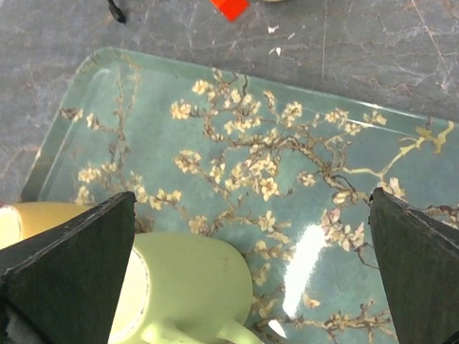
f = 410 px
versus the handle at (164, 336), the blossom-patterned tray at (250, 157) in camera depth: farther
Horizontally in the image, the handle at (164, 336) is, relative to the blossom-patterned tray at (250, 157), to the left.
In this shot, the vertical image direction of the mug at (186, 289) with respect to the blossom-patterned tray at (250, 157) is down.
